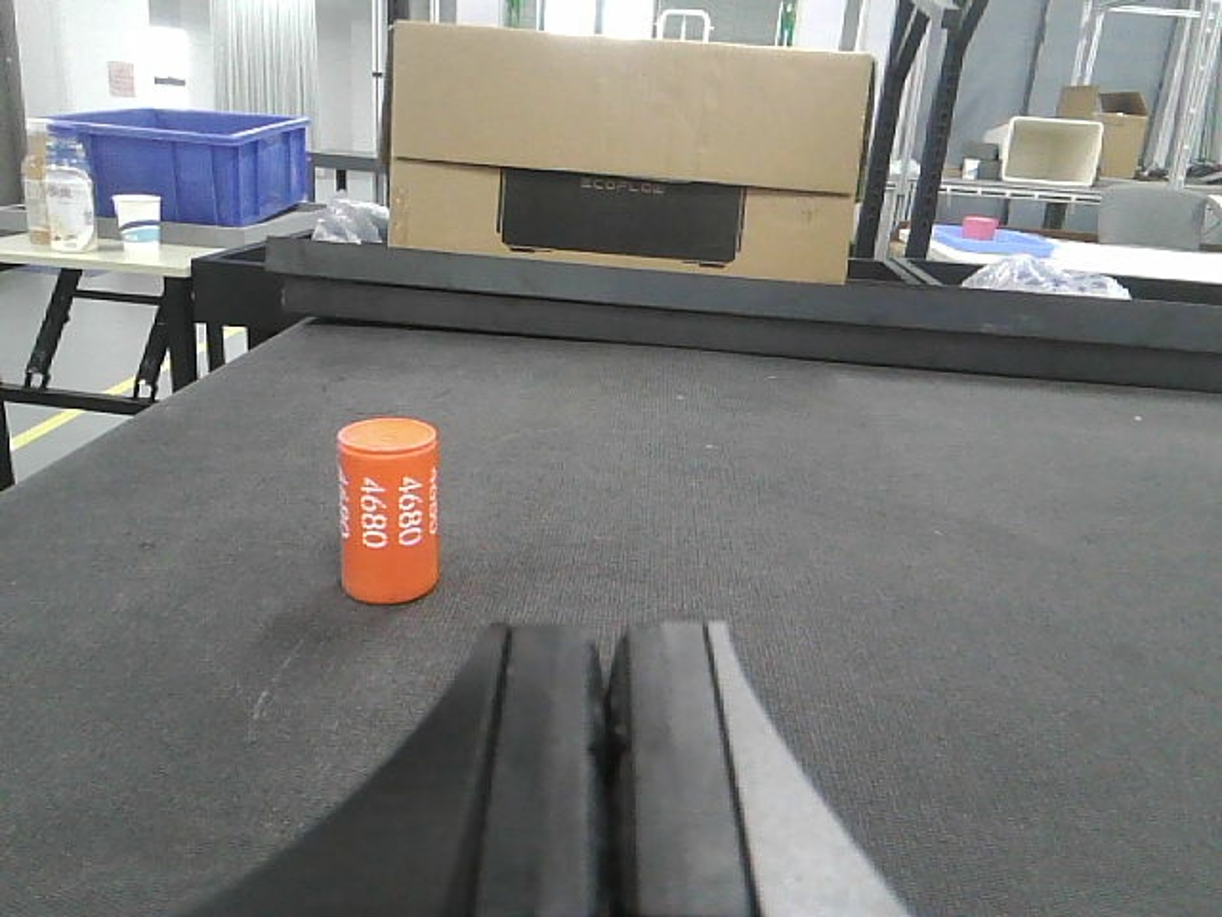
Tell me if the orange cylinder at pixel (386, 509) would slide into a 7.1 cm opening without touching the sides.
Yes

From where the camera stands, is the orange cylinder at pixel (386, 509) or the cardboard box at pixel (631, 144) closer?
The orange cylinder

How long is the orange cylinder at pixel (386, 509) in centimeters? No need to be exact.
9 cm

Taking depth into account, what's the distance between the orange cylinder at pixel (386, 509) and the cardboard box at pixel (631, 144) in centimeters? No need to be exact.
58 cm

